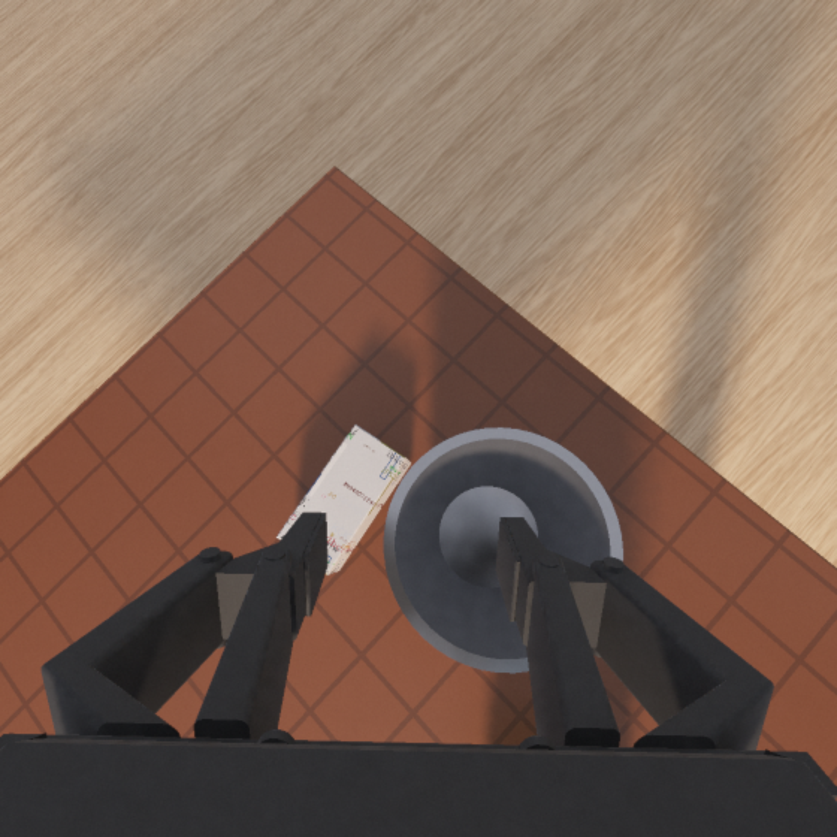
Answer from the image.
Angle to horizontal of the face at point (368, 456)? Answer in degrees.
about 0°
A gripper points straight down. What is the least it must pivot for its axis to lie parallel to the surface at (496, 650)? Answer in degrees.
about 1°
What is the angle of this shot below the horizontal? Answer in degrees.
about 76°
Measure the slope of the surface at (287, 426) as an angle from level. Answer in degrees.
about 0°
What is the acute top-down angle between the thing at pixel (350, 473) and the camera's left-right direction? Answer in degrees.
about 56°
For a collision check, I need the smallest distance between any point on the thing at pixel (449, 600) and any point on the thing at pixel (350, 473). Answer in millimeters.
about 23 millimeters
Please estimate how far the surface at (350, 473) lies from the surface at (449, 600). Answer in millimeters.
about 88 millimeters
